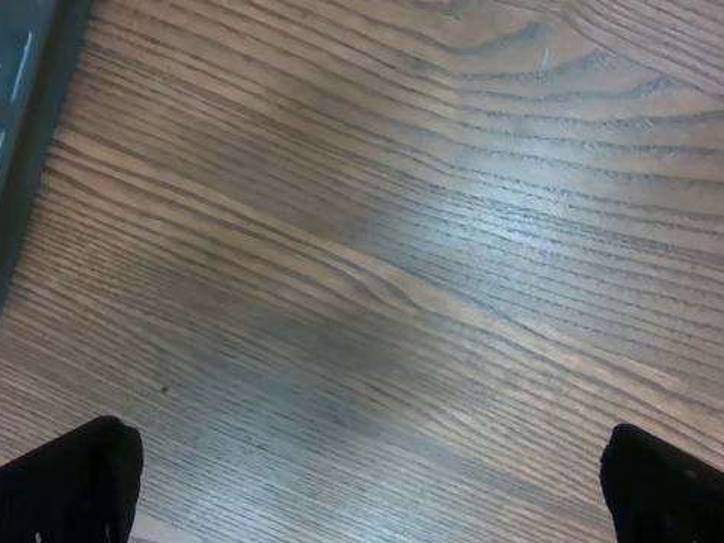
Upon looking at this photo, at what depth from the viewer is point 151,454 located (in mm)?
238

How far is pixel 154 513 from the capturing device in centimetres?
24.2

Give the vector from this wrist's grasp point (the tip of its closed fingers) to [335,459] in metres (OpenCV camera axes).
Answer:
(-0.013, 0.056, 0.140)

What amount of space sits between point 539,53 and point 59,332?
254 mm

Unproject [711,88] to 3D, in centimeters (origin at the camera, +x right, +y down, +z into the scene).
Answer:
(15.2, -8.0, 21.0)

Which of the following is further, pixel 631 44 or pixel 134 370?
pixel 134 370

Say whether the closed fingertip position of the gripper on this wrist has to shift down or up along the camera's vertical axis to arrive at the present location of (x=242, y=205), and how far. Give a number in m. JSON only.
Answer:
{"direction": "up", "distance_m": 0.064}

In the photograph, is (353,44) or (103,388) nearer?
(353,44)

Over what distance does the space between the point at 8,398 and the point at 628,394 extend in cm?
29.7

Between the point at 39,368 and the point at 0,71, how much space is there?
13.9 centimetres

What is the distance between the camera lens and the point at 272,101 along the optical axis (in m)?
0.22

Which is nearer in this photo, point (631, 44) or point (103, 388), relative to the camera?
point (631, 44)

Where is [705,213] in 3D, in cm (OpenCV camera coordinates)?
(15.4, -2.6, 21.6)

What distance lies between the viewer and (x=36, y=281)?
23.0 centimetres

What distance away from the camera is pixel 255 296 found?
227 mm

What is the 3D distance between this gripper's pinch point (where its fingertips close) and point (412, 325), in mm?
133

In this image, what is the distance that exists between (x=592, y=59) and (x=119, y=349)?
251 mm

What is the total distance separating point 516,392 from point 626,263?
0.08m

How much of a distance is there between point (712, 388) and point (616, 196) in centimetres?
10.1

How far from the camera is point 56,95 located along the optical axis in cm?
21.0

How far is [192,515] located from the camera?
0.791 feet

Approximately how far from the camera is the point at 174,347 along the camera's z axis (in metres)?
0.23

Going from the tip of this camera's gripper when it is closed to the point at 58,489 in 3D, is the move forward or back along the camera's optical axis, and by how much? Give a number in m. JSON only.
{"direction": "back", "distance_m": 0.020}

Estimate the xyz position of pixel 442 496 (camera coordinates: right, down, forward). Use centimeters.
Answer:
(3.9, 10.9, 23.5)

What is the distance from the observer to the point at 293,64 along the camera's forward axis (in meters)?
0.21
